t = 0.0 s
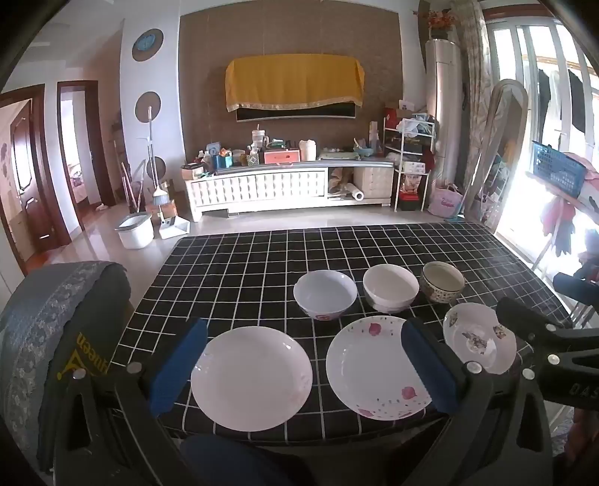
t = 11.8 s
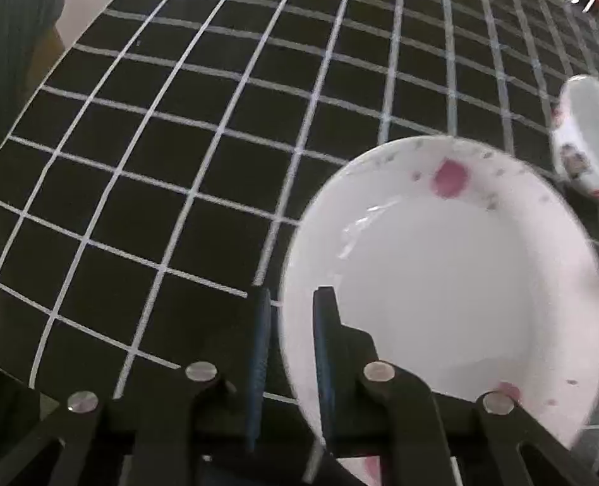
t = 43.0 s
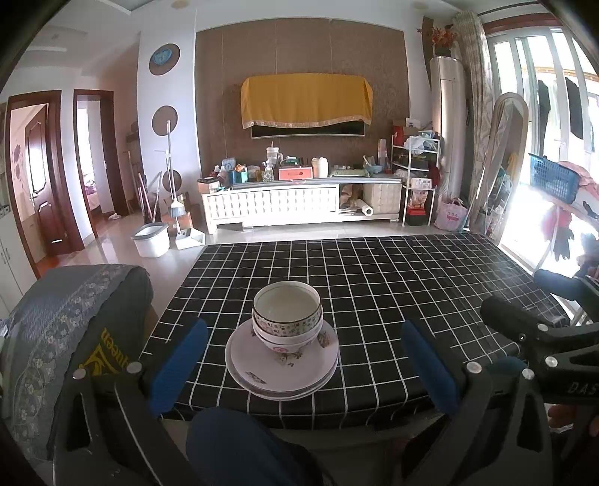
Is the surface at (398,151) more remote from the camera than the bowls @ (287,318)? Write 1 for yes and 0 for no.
1
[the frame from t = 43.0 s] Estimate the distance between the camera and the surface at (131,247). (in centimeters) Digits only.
177.2
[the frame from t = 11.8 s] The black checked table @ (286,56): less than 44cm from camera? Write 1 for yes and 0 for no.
1
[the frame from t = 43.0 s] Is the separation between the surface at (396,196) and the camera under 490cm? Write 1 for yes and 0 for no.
1
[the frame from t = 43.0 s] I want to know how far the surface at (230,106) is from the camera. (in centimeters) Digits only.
181.9
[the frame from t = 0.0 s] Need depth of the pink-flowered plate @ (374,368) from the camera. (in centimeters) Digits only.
31.9
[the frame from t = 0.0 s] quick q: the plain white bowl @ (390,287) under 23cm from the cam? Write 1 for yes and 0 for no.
0
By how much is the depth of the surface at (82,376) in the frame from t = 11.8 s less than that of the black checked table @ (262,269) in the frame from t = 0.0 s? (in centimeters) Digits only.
38.7
